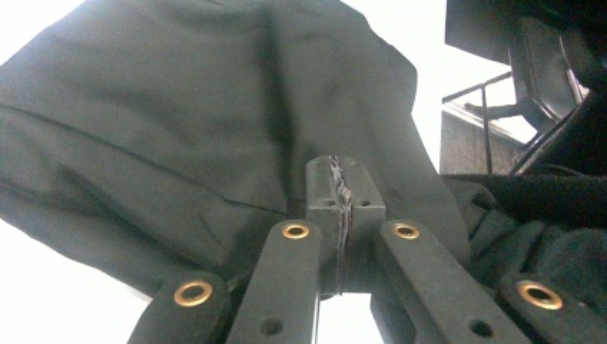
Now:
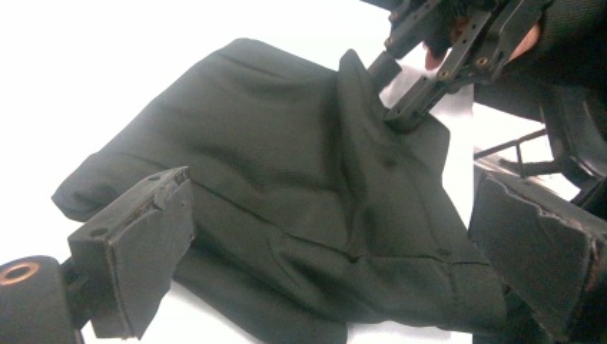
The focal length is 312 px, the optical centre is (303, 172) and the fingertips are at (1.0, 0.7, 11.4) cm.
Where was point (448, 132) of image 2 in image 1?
[415, 69]
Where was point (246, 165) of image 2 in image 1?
[172, 113]
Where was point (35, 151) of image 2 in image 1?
out of view
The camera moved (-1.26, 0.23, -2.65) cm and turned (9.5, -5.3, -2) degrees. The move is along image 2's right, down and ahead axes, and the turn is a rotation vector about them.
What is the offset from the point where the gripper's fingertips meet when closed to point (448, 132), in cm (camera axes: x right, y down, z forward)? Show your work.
Same point in image 1: (415, 69)
Lens distortion: small
Without the rotation = (415, 69) rotated by (-9.5, 5.3, 2) degrees = (446, 126)
Parallax in y = 126 − 132 = -6 px, too small to triangulate
Estimated depth ≈ 24.2 cm
Right of the camera = (x − centre x) × depth / focal length = (448 − 303) × 24.2 / 312 = 11.2 cm
Down from the camera = (y − centre y) × depth / focal length = (132 − 172) × 24.2 / 312 = -3.1 cm
From the fingertips = (right, down, depth) − fingertips = (11.2, -3.1, 24.2) − (1.0, 0.7, 11.4) = (10.2, -3.8, 12.8) cm
Would closing now pinch that exact spot? no
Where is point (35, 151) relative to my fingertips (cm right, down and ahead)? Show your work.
Same point in image 1: out of view, so can't triangulate
Estimated depth ≈ 17.3 cm
Right of the camera ≈ -15.1 cm
Down from the camera ≈ -1.2 cm
From the fingertips = (right, down, depth) − fingertips = (-15.1, -1.2, 17.3) − (1.0, 0.7, 11.4) = (-16.1, -1.9, 5.9) cm
Would closing now pinch that exact spot? no
